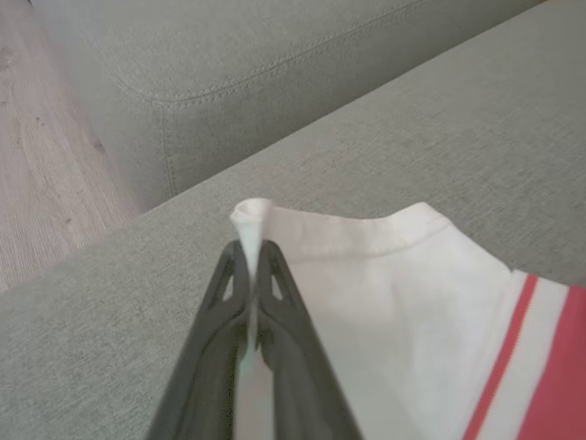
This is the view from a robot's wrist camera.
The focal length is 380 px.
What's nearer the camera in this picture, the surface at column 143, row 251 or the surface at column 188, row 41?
The surface at column 143, row 251 is in front.
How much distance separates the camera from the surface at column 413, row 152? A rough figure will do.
The depth is 0.22 meters.
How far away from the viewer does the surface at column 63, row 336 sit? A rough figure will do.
0.16 meters from the camera.
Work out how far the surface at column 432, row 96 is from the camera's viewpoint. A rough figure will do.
Roughly 0.25 meters.
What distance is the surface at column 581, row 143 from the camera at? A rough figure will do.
It's 0.21 meters away.
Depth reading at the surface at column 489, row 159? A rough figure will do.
Roughly 0.21 meters.
